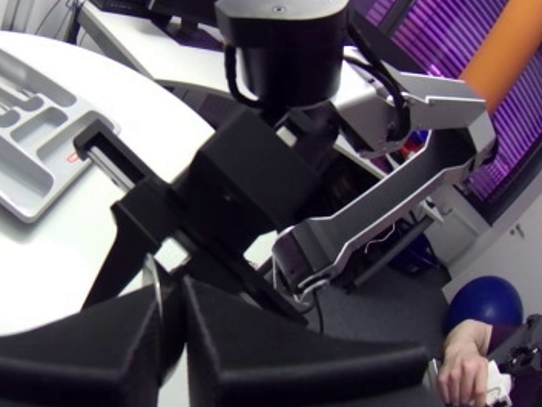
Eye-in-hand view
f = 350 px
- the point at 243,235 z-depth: 0.16 m
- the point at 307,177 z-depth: 0.13 m
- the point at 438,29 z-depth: 2.22 m
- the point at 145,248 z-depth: 0.15 m
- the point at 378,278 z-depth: 2.47 m
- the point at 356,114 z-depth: 0.20 m
